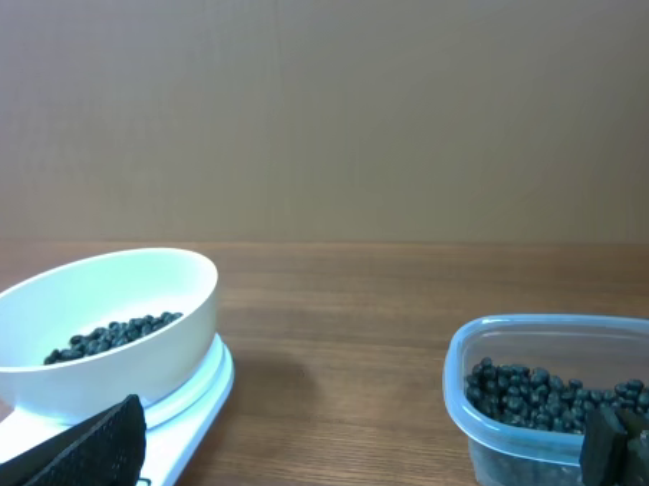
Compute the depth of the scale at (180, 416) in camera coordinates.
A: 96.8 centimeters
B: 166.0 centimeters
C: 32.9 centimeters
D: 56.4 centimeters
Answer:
C: 32.9 centimeters
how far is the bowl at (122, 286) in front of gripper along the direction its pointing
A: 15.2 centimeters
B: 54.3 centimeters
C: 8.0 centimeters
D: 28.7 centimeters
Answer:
D: 28.7 centimeters
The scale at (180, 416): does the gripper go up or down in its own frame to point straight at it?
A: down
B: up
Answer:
A: down
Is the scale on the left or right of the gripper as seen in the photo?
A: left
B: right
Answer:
A: left
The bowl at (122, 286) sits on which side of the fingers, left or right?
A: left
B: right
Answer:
A: left
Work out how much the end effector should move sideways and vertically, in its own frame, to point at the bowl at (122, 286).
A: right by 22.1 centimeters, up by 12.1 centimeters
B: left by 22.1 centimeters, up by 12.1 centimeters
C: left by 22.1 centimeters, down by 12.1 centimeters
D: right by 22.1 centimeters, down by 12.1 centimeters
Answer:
C: left by 22.1 centimeters, down by 12.1 centimeters
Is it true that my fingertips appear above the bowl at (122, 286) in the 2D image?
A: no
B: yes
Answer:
A: no
